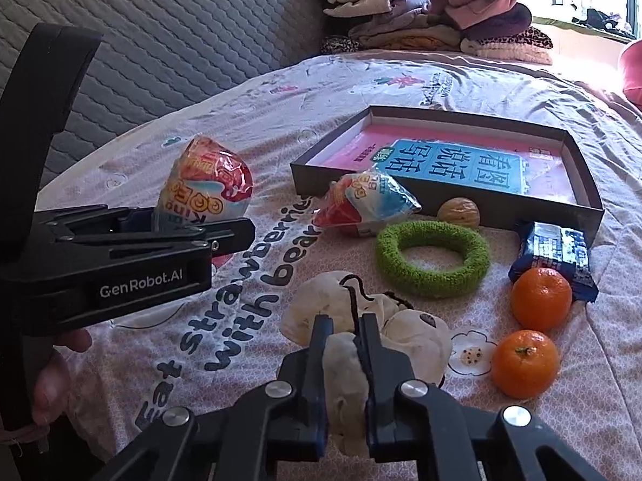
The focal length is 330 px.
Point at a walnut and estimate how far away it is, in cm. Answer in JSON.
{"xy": [458, 211], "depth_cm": 24.7}
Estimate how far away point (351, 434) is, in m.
0.090
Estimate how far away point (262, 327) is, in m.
0.205
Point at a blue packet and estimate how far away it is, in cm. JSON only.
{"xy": [552, 250], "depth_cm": 20.0}
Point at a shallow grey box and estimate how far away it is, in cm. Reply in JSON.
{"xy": [585, 198], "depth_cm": 26.6}
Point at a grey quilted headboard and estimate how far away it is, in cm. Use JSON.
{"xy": [160, 17], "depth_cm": 63.5}
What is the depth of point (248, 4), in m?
0.904
